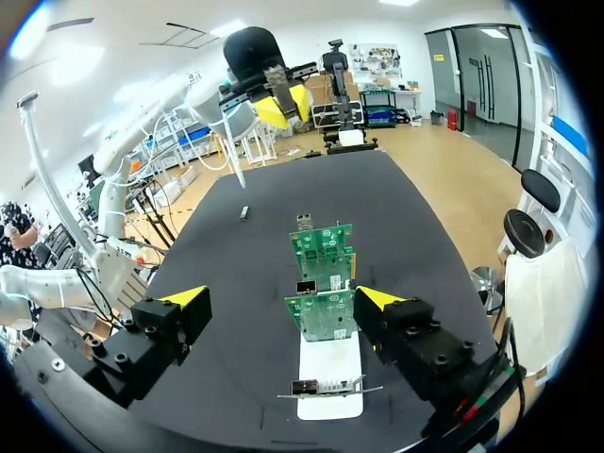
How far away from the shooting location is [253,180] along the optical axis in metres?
0.684

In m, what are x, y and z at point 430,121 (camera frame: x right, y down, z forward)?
(3.127, -2.189, 3.178)

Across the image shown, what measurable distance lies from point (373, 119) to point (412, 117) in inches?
36.97

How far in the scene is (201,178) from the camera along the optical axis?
3183mm

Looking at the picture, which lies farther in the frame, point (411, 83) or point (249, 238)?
point (411, 83)

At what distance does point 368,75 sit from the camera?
9.314 feet

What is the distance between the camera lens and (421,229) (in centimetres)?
34.1

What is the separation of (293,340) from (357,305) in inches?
7.75

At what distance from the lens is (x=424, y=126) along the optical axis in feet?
9.702

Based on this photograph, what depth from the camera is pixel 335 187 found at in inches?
20.87

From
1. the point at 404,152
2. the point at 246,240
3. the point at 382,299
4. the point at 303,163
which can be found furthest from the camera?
the point at 404,152

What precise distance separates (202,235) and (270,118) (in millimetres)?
416

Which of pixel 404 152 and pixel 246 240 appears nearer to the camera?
pixel 246 240

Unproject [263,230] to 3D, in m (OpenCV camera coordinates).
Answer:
(-0.059, 0.025, 0.459)

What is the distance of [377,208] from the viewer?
0.426m

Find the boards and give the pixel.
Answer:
[321,282]

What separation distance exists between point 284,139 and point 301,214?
3.257 m

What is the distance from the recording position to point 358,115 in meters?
2.734
